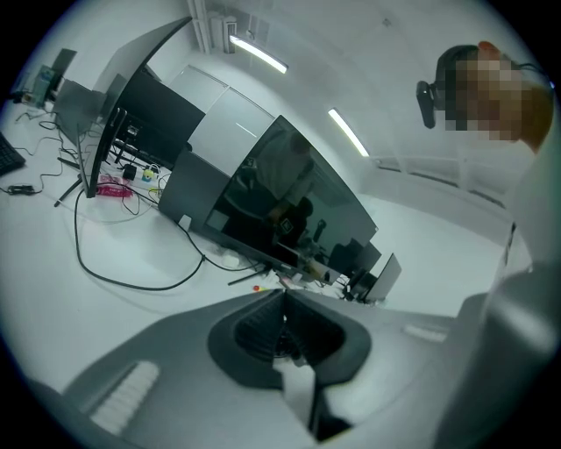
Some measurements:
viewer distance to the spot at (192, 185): 0.39 metres
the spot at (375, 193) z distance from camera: 3.03 metres
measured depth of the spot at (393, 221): 2.40 metres
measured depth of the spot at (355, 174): 3.35 metres
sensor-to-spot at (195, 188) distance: 0.39 metres
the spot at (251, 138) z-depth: 2.40 metres
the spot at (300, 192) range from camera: 0.38 metres
